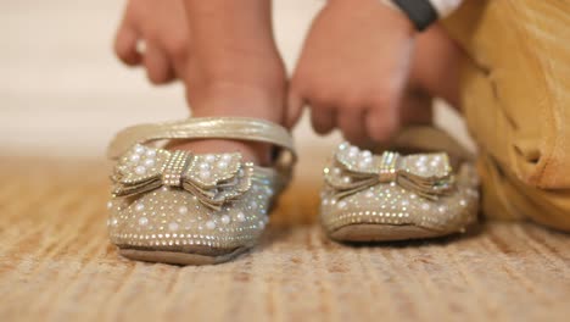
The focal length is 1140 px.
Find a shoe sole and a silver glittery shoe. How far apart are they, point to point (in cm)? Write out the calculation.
Shoe sole: at (179, 256), depth ≈ 43.2 cm
Silver glittery shoe: at (194, 190), depth ≈ 44.3 cm
Gap across the image ≈ 2.5 cm
Depth gap = 44.3 - 43.2 = 1.1 cm
Straight-line distance = √(gap across the image² + depth gap²) = √(2.5² + 1.1²) = 2.7 cm
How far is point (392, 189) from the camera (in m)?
0.467
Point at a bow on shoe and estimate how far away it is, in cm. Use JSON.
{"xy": [183, 175], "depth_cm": 44.5}
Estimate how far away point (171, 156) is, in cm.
45.5
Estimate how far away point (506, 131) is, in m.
0.494
